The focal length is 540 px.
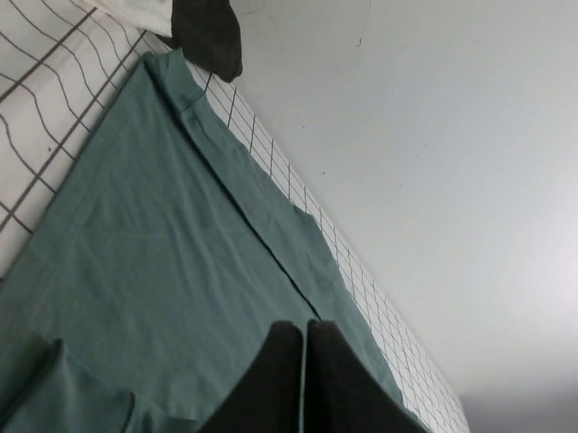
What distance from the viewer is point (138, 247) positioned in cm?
33.9

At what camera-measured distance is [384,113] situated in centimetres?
80.6

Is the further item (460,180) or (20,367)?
(460,180)

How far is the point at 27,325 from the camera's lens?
239mm

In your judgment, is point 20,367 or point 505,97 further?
point 505,97

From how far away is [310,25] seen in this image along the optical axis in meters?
0.73

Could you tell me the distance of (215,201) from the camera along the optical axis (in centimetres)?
47.5

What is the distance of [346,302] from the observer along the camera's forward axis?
0.67 m

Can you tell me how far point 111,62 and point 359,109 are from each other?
0.46 metres

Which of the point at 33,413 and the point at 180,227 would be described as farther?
the point at 180,227

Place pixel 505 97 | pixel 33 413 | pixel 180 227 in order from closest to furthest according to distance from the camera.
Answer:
1. pixel 33 413
2. pixel 180 227
3. pixel 505 97

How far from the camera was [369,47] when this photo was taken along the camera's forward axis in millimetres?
749

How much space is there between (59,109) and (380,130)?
1.867 feet

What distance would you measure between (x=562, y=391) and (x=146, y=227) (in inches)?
43.31

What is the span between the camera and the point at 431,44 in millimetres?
746

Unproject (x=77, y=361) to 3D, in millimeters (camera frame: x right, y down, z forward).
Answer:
(-99, 68, 256)

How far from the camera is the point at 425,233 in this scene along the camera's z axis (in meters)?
0.93

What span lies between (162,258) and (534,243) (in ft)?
2.50

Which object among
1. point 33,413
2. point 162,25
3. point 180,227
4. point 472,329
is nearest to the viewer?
point 33,413

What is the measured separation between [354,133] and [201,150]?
379mm

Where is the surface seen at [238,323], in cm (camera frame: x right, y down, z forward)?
(-3.9, 8.3, 42.1)

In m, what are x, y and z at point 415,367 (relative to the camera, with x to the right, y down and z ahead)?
(0.228, 0.271, 0.972)

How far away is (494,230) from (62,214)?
2.568 ft
